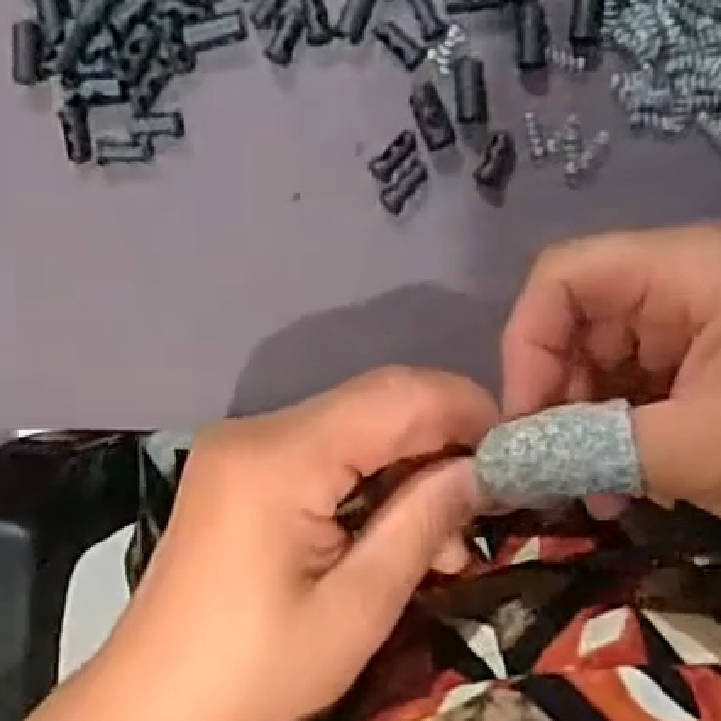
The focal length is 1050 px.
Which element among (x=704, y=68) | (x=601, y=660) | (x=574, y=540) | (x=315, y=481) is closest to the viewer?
(x=315, y=481)

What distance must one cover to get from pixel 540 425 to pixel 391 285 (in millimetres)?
87

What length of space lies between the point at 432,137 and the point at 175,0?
0.301 ft

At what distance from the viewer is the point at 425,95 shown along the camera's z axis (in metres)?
0.333

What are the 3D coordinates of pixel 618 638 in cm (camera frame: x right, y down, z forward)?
(7.1, 7.7, 28.7)

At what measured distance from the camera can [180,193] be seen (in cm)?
60.0

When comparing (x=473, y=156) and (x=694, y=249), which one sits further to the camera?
(x=473, y=156)

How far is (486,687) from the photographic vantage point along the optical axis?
0.894 feet

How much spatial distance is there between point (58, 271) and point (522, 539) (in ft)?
1.060

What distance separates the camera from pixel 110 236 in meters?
0.589

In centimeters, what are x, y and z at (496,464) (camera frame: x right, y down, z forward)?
(3.4, 2.6, 26.4)

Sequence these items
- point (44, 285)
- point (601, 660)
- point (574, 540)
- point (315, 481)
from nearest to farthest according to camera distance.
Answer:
point (315, 481)
point (601, 660)
point (574, 540)
point (44, 285)

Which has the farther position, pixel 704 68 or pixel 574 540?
pixel 574 540

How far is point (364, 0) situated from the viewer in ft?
1.095

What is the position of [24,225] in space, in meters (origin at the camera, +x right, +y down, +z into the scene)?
(-0.178, -0.071, 0.567)

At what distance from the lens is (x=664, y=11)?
1.082 ft

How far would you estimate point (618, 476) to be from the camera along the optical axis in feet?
0.847

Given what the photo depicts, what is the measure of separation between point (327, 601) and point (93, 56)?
188mm

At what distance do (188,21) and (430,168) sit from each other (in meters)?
0.089

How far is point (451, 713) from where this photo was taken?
0.868 ft

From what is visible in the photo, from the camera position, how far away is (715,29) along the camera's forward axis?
328 mm

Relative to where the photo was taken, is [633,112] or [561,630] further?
[633,112]

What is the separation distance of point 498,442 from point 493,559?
11.5cm
